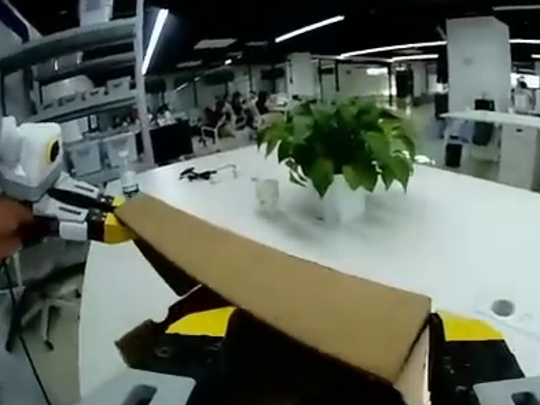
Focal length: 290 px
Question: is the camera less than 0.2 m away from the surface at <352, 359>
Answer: Yes

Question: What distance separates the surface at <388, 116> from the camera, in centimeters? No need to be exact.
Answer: 58 cm.

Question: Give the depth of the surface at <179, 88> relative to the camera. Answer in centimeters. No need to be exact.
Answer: Estimated at 575 cm.

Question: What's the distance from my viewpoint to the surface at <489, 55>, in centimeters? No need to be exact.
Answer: 360 cm or so.

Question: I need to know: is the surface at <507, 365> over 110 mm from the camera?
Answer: No

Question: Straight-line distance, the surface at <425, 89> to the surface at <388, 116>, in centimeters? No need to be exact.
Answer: Straight line: 541 cm.

